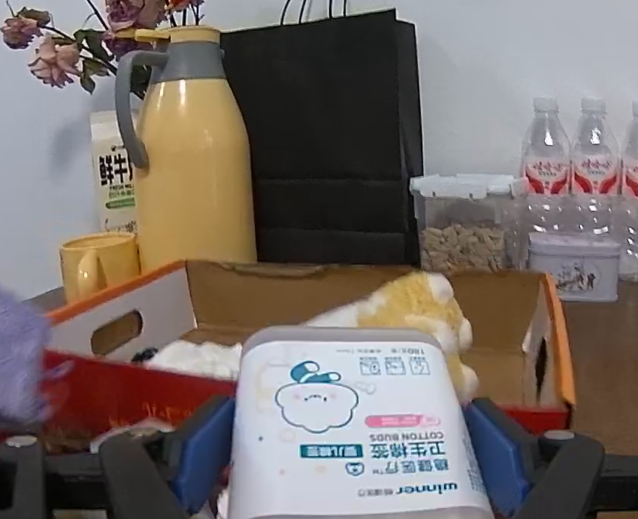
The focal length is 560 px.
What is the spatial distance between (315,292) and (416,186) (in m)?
0.204

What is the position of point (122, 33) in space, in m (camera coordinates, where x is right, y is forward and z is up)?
(-0.242, 0.615, 0.275)

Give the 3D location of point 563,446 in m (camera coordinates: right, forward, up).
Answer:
(0.043, 0.087, -0.033)

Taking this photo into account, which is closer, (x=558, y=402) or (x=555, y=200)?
(x=558, y=402)

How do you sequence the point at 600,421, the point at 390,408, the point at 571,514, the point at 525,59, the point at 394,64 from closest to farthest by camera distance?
the point at 571,514, the point at 390,408, the point at 600,421, the point at 394,64, the point at 525,59

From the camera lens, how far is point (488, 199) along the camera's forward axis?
0.574 meters

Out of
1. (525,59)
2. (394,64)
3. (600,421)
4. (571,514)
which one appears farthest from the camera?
(525,59)

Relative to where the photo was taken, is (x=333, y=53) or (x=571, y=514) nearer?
(x=571, y=514)

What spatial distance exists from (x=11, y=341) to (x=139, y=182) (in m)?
0.426

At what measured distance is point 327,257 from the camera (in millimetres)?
680

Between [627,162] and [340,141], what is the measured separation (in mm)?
347

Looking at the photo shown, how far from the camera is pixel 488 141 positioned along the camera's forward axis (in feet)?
2.256

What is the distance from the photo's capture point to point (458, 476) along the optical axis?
102mm

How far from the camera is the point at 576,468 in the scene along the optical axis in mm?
79

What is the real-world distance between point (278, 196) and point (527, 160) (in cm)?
30.9

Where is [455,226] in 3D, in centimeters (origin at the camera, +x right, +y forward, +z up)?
(14.8, 59.9, 3.7)

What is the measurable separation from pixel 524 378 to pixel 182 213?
0.383 m

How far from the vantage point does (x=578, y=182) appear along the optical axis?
610 millimetres

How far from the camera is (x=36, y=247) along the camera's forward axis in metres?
1.039

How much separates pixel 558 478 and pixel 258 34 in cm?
68.6

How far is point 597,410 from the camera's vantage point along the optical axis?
13.01 inches

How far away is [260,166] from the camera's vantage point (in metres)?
0.700

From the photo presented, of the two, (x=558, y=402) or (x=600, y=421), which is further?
(x=600, y=421)
